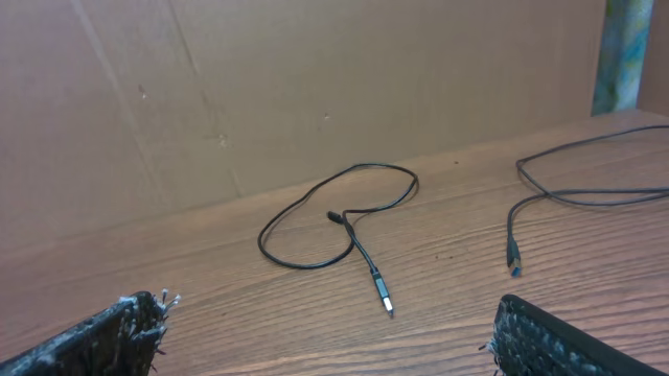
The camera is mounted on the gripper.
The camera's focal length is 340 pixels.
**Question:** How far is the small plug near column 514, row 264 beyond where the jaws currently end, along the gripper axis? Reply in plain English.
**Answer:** 20.1 cm or so.

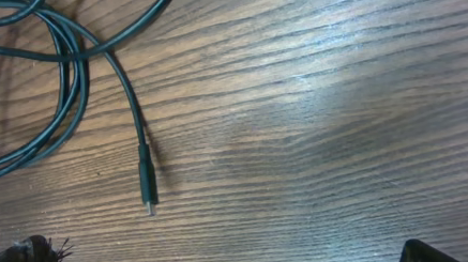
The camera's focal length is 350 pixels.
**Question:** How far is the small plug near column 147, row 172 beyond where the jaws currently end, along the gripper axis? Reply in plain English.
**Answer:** 10.6 cm or so.

